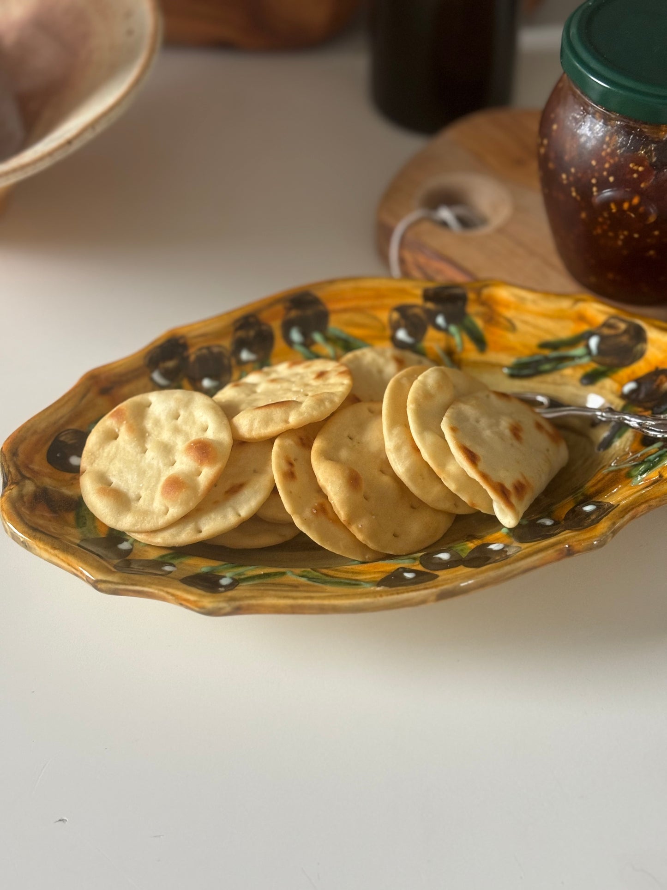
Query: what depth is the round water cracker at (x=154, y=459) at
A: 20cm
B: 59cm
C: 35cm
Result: B
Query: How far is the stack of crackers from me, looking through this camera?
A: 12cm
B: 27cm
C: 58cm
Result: C
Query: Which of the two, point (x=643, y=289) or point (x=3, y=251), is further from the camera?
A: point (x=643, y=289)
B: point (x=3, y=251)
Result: B
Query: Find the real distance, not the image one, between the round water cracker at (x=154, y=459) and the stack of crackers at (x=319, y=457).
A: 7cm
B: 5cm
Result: A
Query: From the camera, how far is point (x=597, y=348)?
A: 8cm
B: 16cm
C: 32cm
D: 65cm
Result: D
